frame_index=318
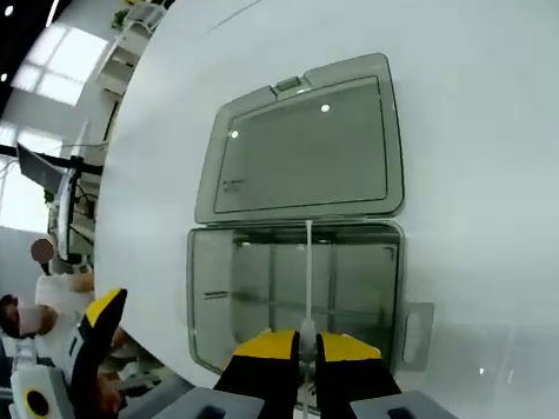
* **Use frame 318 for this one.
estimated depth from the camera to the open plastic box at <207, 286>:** 8.0 inches
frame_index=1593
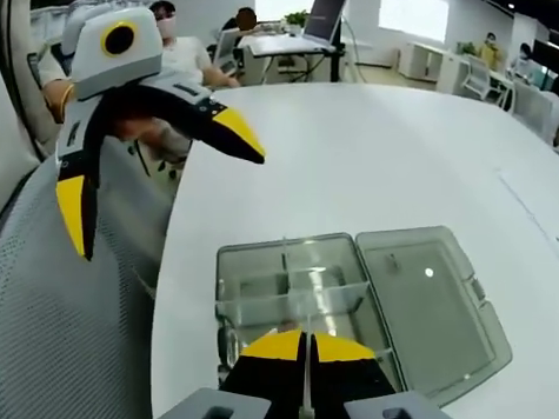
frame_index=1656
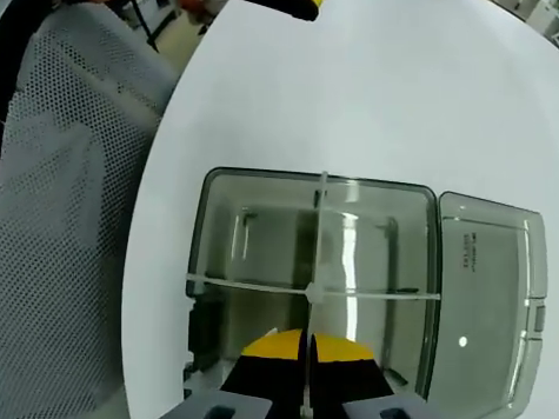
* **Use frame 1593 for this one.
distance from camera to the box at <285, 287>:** 8.9 inches
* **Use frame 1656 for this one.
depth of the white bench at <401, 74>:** 7.5 inches
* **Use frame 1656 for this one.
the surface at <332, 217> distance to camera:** 6.1 inches
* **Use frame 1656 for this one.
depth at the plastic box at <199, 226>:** 4.4 inches
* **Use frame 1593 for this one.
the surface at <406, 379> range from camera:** 4.7 inches
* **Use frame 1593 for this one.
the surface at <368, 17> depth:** 132.1 inches
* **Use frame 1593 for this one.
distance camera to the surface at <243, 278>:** 9.2 inches
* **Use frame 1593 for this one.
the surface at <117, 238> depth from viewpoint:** 10.5 inches
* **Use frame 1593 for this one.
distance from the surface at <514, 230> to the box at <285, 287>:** 13.8 inches
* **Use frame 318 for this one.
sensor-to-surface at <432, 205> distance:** 5.4 inches
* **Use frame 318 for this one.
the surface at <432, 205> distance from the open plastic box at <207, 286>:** 7.3 inches
